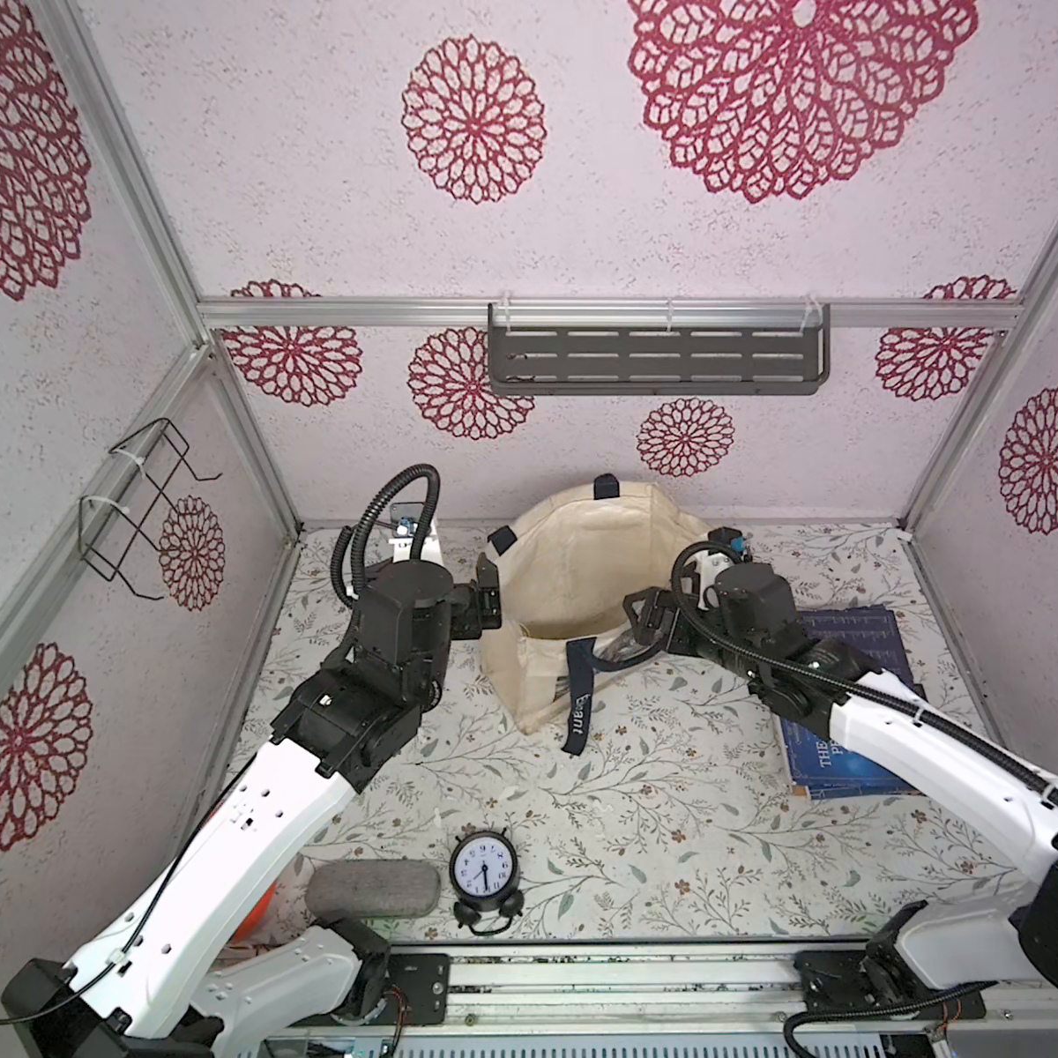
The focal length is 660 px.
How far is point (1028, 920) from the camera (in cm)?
47.0
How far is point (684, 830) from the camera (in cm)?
87.6
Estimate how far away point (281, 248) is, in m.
0.889
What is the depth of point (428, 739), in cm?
95.5
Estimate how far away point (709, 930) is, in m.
0.800
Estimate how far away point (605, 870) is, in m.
0.843
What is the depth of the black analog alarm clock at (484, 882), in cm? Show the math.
Edge pixels: (453, 885), (516, 880)
Physical span ≈ 7.7 cm
Span in pixels = √((516 - 453)² + (885 - 880)²) = 63 px
Distance from the camera = focal length · physical span / span in pixels = 660 · 7.7 / 63 = 80.7 cm
